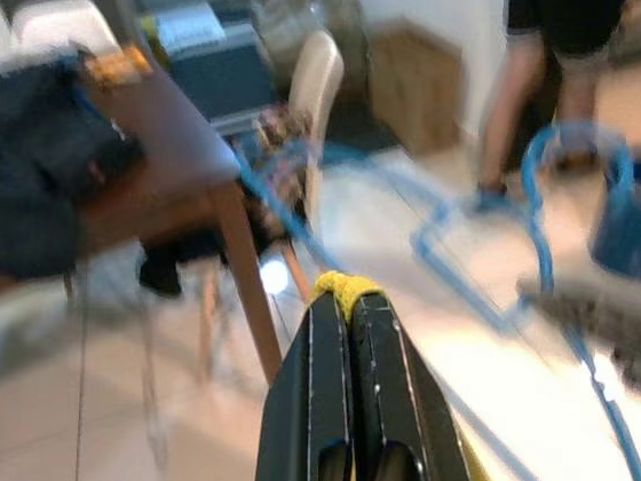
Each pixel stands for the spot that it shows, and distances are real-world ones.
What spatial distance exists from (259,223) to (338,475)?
88.9 cm

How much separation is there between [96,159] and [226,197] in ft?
0.610

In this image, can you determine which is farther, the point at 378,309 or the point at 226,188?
the point at 226,188

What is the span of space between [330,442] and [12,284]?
0.657 metres

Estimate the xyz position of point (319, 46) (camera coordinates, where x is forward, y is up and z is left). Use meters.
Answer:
(1.019, 0.423, 0.002)

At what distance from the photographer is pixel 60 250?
1.919 ft

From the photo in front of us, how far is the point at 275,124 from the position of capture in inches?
39.16

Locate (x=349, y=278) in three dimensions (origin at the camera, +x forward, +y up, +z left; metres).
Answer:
(0.105, -0.009, -0.006)

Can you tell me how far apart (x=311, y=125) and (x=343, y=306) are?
2.964 feet

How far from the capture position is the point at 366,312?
0.090 meters

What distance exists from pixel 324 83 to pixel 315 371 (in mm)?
929

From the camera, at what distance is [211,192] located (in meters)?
0.670

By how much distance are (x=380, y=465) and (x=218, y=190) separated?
63.3 cm

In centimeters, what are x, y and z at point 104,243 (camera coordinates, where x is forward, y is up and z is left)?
(61.5, -0.4, 29.0)

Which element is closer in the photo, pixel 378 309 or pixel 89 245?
pixel 378 309

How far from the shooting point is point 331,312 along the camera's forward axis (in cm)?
9.3

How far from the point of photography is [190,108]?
86.2cm

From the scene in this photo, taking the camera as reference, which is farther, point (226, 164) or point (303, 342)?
point (226, 164)

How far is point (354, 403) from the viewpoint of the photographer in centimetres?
7.8

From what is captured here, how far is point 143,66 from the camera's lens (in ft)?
3.458

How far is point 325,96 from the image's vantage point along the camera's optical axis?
0.948m
